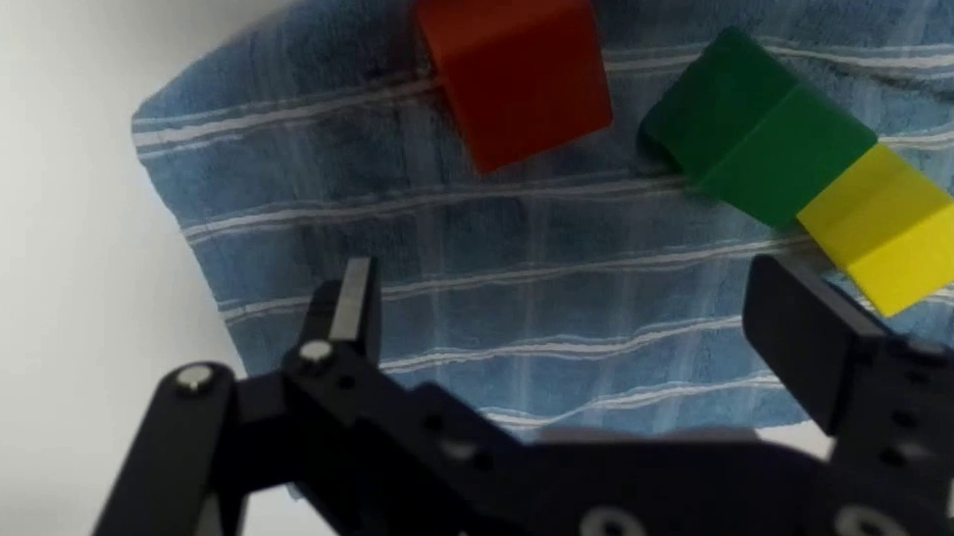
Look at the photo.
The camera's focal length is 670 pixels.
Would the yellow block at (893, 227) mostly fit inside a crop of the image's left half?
no
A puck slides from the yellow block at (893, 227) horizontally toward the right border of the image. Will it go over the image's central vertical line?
no
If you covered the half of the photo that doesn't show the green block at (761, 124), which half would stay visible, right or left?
right
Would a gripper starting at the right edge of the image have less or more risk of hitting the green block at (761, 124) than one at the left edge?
more
